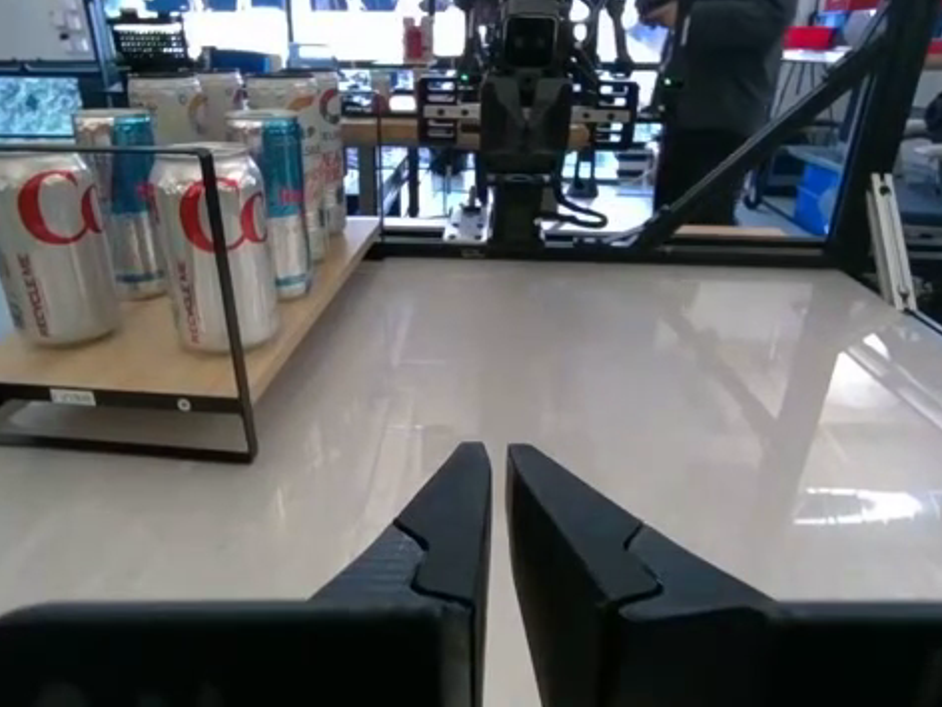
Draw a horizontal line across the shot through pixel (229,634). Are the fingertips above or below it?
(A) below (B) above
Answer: B
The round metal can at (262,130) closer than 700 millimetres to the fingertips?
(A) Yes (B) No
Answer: A
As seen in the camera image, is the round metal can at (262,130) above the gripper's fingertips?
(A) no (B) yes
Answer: B
